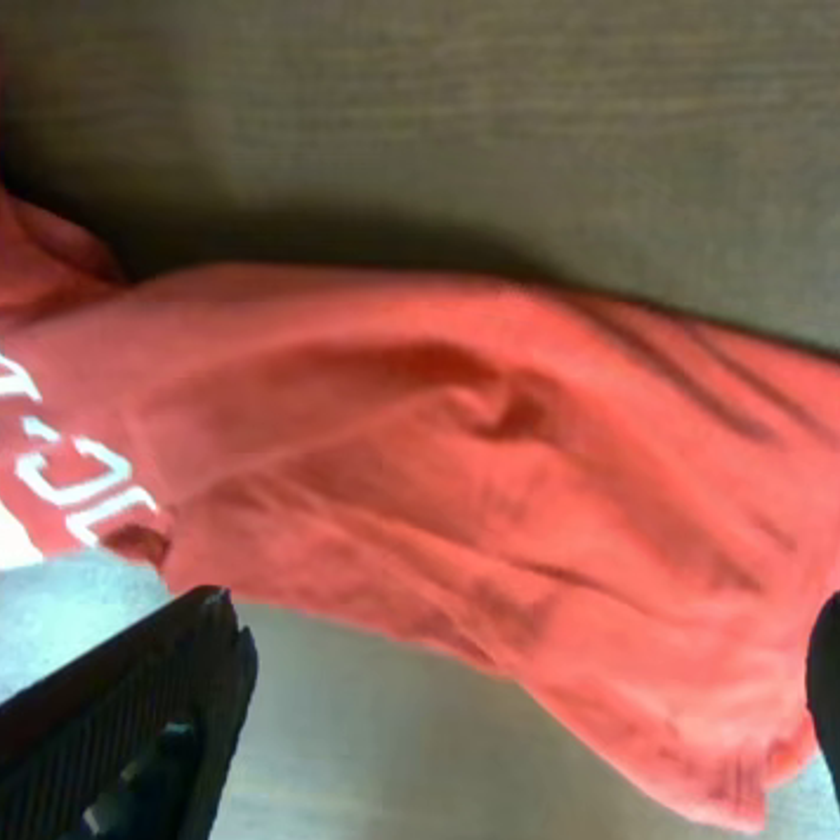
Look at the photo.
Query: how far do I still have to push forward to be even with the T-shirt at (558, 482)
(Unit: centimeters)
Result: Approx. 20.6 centimeters.
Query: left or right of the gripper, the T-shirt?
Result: Right.
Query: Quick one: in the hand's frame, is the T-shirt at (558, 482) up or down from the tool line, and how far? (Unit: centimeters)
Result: Down 8.3 centimeters.
